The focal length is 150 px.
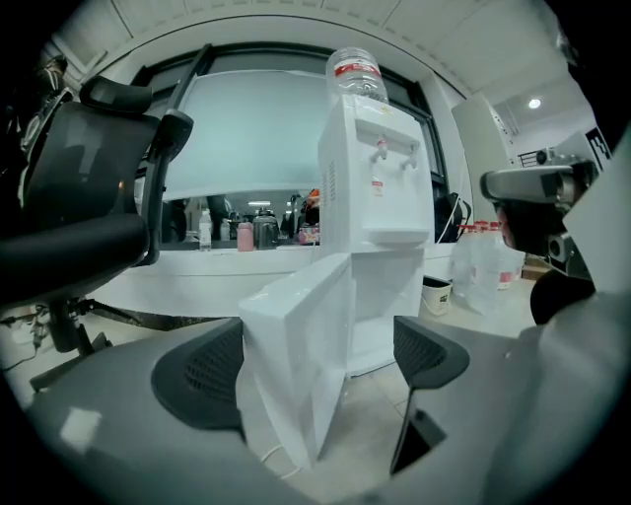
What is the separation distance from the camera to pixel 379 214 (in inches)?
14.34

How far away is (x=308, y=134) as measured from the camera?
942 millimetres

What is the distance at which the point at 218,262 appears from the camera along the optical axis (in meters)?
0.563

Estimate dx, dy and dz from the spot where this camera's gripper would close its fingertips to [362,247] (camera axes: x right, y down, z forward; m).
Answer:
(0.094, -0.057, 0.220)

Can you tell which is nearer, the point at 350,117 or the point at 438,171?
the point at 350,117

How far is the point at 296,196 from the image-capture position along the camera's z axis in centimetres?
100.1

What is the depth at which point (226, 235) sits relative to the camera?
99.8cm

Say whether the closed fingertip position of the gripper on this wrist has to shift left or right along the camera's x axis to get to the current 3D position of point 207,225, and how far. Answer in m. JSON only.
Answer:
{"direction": "left", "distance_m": 0.604}

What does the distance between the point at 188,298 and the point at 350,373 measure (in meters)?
0.719

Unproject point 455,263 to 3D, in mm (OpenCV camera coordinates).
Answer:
(1026, 114, 868)

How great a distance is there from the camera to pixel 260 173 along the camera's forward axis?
89.9 centimetres

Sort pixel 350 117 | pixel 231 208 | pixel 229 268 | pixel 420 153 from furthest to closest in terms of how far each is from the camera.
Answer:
pixel 231 208
pixel 229 268
pixel 420 153
pixel 350 117

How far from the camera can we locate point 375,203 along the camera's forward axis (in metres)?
0.360

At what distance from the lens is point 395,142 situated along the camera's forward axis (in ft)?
1.190

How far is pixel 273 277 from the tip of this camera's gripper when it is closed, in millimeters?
552

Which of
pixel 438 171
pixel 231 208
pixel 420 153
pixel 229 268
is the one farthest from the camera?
pixel 438 171

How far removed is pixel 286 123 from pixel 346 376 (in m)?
1.439

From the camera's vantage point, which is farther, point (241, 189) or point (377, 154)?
point (241, 189)

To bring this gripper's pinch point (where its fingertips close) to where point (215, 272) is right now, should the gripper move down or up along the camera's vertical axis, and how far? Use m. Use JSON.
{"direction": "down", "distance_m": 0.051}

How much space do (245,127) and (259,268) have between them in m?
1.016

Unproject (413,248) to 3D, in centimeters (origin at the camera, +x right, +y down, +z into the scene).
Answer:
(26.1, -0.1, 36.5)

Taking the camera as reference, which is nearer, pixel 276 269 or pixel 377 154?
pixel 377 154

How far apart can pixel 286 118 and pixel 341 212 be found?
1065 millimetres

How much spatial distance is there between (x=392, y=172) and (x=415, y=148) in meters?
0.142

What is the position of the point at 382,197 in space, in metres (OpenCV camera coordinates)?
(0.171, -0.135, 0.366)

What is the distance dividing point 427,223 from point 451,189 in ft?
4.697

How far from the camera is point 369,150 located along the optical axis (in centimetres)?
35.0
